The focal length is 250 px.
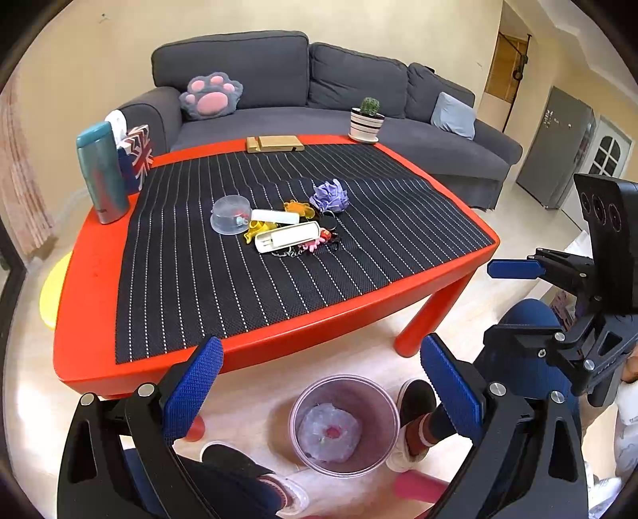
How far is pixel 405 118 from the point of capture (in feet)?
4.209

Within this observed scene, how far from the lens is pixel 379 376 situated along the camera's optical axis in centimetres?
65.9

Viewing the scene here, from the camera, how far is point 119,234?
26.5 cm

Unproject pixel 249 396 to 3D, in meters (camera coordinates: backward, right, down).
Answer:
(-0.569, -0.190, 0.333)

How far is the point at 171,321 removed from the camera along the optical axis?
199 mm

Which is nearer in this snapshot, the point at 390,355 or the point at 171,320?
the point at 171,320

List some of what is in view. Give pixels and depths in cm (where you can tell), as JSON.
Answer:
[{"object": "table", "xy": [87, 319]}, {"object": "striped mat", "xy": [199, 279], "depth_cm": 23.8}]

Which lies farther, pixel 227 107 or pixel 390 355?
pixel 227 107

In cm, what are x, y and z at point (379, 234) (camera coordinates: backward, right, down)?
(-33.1, 7.9, -4.9)

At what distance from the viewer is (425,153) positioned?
975 mm

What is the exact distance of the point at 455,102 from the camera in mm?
1177

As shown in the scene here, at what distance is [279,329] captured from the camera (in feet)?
0.702

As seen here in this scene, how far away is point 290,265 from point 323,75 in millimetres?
1245

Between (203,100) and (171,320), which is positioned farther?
(203,100)

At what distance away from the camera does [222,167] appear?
42.0 centimetres

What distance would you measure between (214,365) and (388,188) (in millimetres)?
425

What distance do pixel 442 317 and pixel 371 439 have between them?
347mm

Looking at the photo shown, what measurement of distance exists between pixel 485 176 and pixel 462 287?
1240 millimetres
